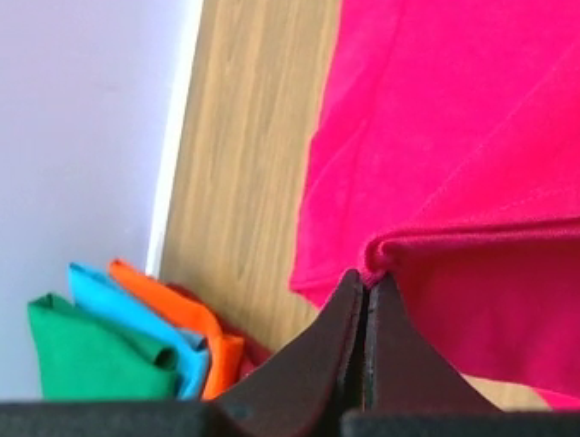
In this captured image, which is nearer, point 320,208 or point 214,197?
point 320,208

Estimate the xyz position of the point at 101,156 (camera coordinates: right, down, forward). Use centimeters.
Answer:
(-16.7, -5.6, 63.7)

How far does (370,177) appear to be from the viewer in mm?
393

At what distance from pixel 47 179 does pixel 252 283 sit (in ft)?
0.729

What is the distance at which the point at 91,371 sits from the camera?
52.8 centimetres

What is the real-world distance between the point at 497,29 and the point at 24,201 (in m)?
0.447

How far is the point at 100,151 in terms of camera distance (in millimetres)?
634

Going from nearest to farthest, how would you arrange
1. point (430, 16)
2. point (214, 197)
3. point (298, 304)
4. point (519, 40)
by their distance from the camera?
1. point (519, 40)
2. point (430, 16)
3. point (298, 304)
4. point (214, 197)

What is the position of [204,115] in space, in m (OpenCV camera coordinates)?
(-0.071, -0.088, 0.592)

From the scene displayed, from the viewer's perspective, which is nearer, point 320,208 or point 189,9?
point 320,208

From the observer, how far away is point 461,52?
34.1cm

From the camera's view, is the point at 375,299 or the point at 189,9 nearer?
the point at 375,299

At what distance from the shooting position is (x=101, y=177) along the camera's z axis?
25.29 inches

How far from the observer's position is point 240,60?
544 mm

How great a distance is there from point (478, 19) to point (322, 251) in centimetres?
16.8

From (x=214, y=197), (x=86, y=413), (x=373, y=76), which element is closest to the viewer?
(x=86, y=413)

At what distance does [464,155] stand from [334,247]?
10.9 centimetres

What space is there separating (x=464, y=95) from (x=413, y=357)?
268mm

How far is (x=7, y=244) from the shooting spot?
2.033ft

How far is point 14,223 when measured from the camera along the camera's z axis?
2.022ft

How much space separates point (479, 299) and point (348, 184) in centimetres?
23.6

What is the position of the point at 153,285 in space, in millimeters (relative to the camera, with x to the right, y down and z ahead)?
(-108, 54, 568)

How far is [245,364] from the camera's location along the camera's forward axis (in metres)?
0.469
